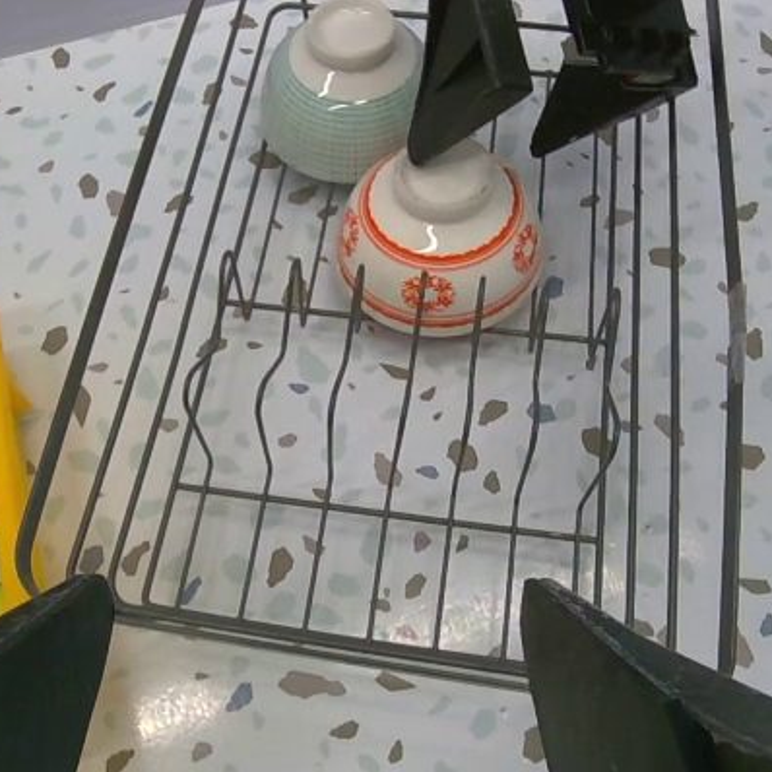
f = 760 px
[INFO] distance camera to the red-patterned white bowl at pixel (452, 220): 36.6 cm
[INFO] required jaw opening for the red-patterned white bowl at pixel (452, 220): 10.2 cm
